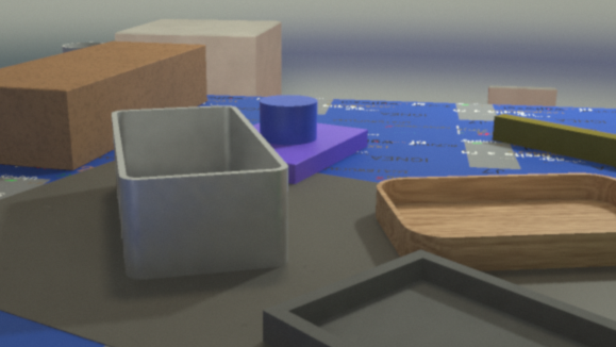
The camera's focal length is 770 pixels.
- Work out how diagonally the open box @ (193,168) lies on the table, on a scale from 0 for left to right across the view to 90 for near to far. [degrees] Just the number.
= 75
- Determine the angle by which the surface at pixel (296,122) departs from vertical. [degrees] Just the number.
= 0
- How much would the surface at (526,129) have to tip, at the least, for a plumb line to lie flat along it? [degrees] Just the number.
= 0
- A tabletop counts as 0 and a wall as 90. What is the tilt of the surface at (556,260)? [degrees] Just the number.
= 90
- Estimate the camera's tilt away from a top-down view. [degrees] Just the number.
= 74
